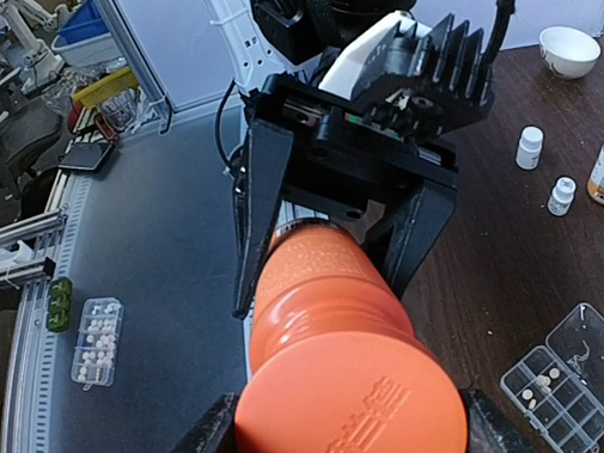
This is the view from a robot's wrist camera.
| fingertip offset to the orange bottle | Left by 0.0 in, up by 0.7 in and back by 0.4 in. |
